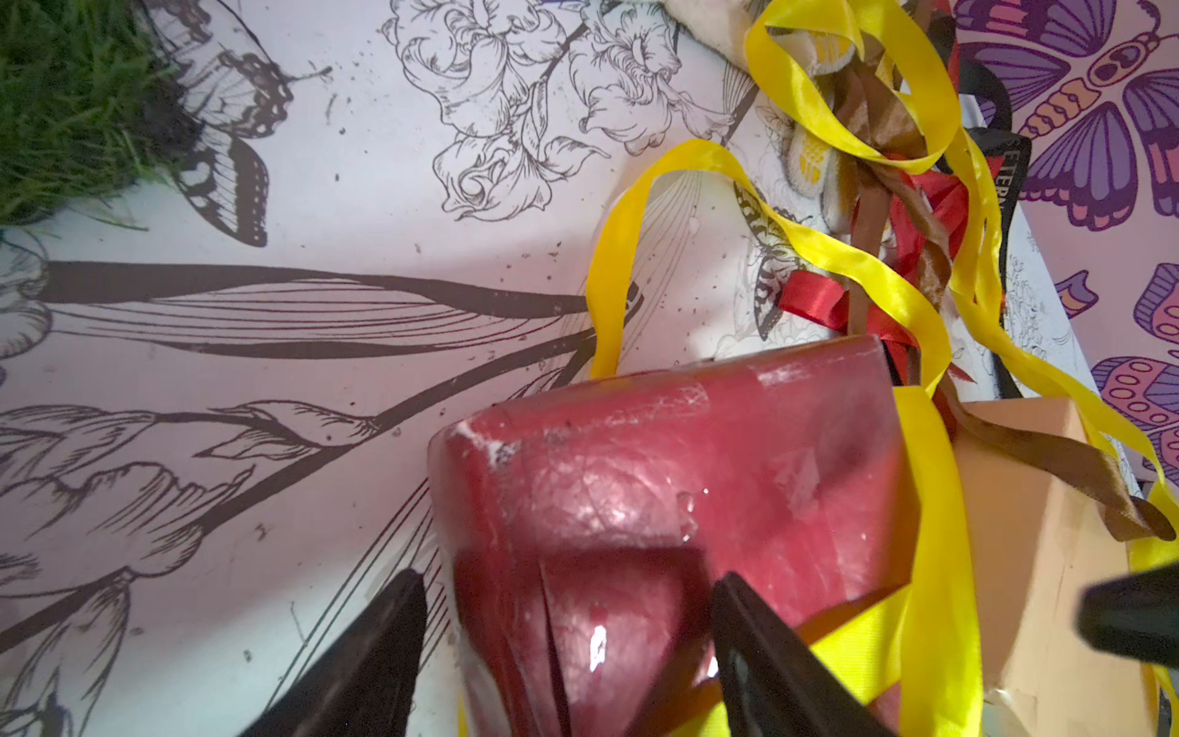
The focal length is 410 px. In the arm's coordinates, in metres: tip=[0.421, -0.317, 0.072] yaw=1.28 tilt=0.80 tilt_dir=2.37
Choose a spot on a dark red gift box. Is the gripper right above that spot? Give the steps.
Dark red gift box: at (616, 489)
Going straight down, the gripper lands at: (570, 594)
Gap right in the picture: about 0.002 m
Gap up in the picture: about 0.022 m
Picture right, in the arm's axes = (cos(yaw), sin(yaw)) = (cos(1.28), sin(1.28)) = (0.287, 0.958)
Picture up, in the arm's axes = (-sin(yaw), cos(yaw)) = (-0.958, 0.287)
Move = gap right * picture right + gap up * picture up = 0.002 * (0.287, 0.958) + 0.022 * (-0.958, 0.287) = (-0.021, 0.008) m
Target = tip + move = (0.421, -0.317) + (-0.021, 0.008) = (0.400, -0.309) m
Distance to move = sqrt((-0.021)^2 + 0.008^2) = 0.022 m
Lined up (within 0.02 m)? 0.022 >= 0.02, so no
